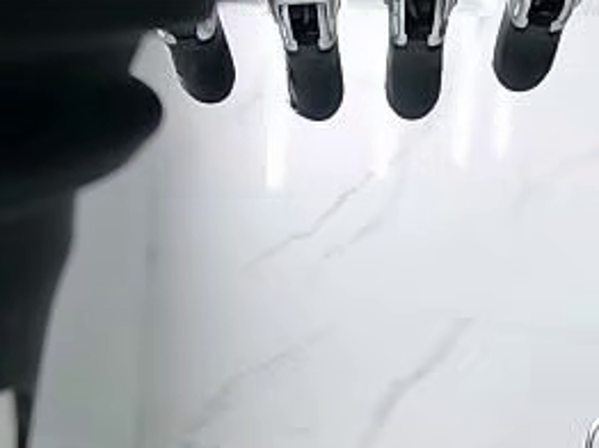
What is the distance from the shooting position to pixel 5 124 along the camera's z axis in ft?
0.187

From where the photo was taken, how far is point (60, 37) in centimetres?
5.7

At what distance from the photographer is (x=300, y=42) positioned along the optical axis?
0.597ft

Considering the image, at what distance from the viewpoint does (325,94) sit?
0.671ft

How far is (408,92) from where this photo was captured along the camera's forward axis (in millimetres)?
191

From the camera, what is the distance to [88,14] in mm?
59
